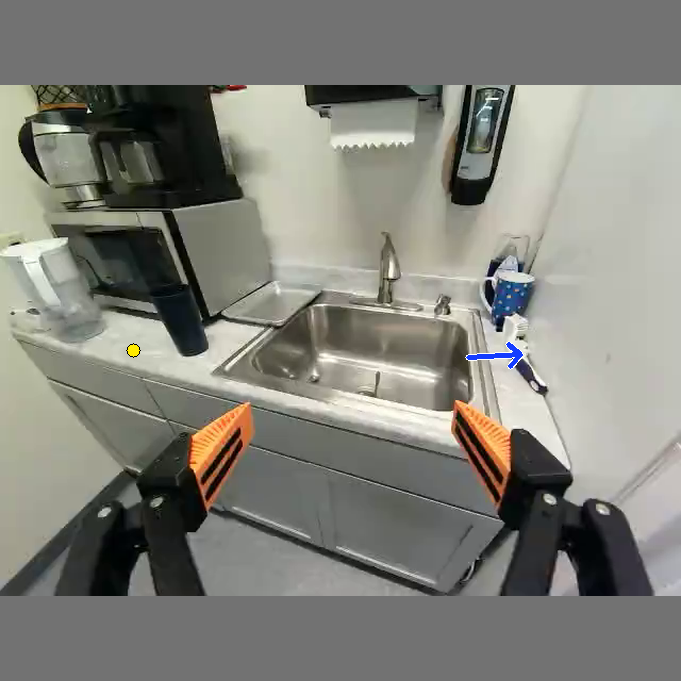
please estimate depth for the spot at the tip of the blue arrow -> 24 inches
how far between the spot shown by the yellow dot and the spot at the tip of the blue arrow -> 40 inches
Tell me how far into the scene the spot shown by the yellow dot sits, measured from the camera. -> 27 inches
